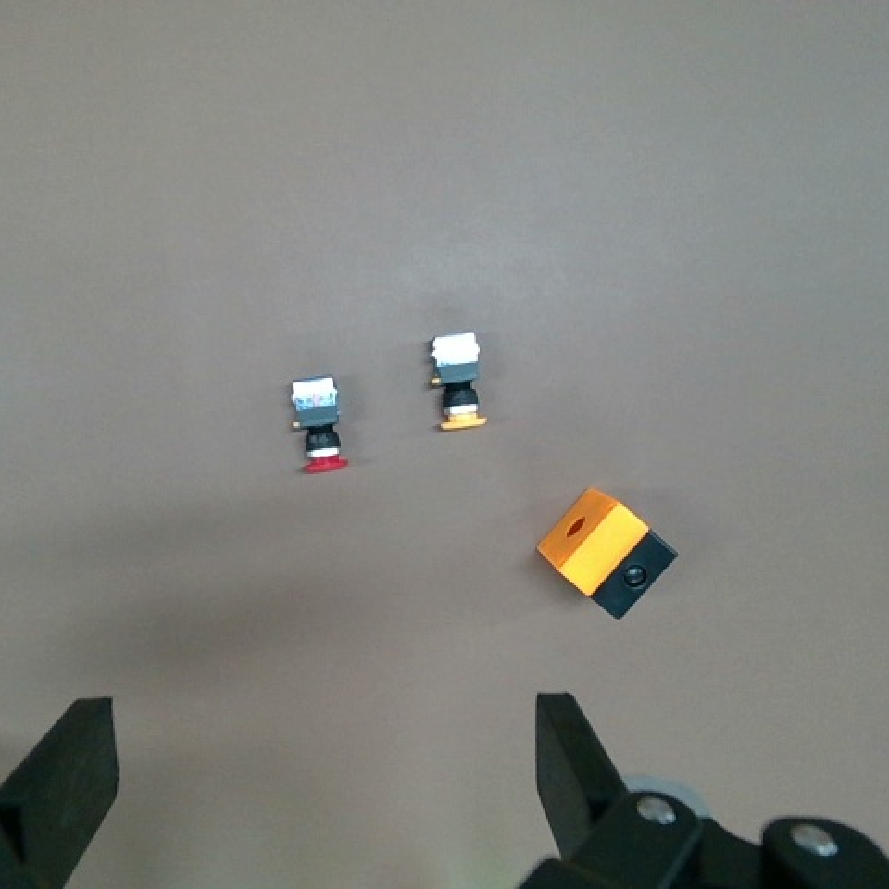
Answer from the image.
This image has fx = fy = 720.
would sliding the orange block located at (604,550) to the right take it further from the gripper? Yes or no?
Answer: Yes.
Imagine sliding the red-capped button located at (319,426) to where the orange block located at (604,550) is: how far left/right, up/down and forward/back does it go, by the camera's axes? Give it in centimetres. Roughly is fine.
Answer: 22 cm to the right; 10 cm down; 4 cm back.
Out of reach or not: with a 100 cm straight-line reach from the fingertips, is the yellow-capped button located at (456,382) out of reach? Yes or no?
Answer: No.
